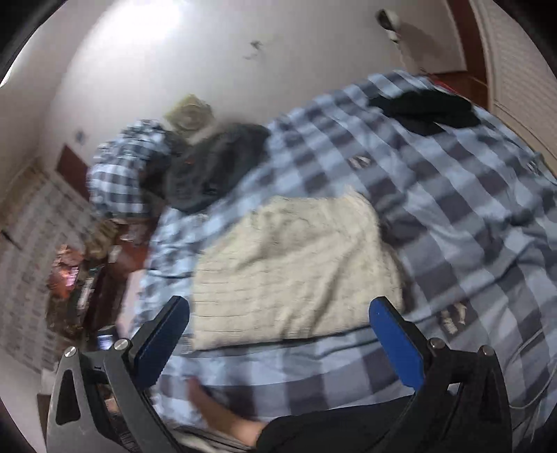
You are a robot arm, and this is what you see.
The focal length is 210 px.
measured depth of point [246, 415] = 34 cm
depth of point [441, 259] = 34 cm
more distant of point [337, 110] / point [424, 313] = point [337, 110]
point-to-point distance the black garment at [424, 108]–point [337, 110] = 41 cm
